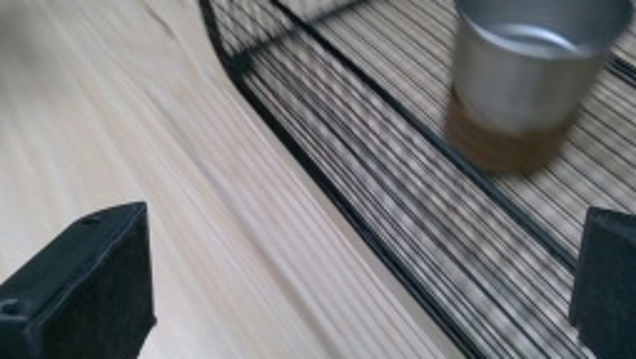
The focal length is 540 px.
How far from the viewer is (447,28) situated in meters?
0.38

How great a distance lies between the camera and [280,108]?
341 millimetres

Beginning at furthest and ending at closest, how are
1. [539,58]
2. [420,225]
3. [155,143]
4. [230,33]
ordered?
1. [230,33]
2. [155,143]
3. [420,225]
4. [539,58]

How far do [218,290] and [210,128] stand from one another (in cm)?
11.3

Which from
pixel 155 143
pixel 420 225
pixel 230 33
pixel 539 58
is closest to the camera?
pixel 539 58

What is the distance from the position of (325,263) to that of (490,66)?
0.397 feet

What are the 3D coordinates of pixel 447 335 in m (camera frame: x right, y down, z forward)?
(0.059, 0.071, 0.245)

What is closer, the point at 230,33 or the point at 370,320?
the point at 370,320

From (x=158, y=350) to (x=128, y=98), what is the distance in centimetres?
18.0

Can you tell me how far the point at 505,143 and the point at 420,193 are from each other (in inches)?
2.01

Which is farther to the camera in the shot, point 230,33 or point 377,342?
point 230,33

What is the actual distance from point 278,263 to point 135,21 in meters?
0.24

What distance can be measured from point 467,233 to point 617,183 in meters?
0.09

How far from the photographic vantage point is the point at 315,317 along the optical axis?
254 mm

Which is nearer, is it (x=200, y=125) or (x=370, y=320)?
(x=370, y=320)

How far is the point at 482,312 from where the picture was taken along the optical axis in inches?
9.88

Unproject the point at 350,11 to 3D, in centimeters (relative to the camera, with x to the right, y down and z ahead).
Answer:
(2.3, -12.2, 39.6)

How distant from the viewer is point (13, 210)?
303 mm

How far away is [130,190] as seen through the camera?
1.011 feet

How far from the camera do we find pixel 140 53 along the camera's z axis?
385 millimetres

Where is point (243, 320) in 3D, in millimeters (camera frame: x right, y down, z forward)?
(-36, 67, 255)

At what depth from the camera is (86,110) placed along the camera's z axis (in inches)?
13.85

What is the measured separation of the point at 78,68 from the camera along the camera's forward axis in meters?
0.38
